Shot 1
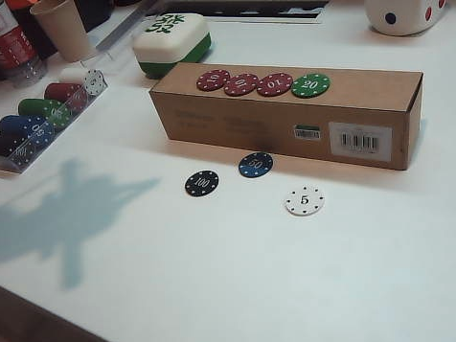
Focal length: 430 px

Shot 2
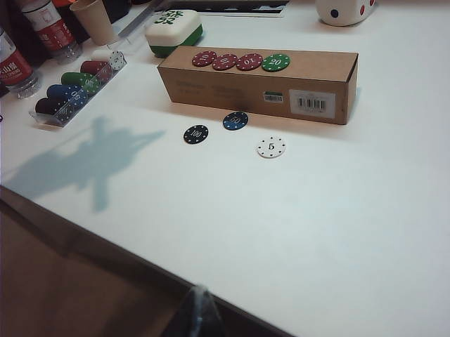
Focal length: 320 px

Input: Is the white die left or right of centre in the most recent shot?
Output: right
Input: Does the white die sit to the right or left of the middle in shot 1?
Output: right
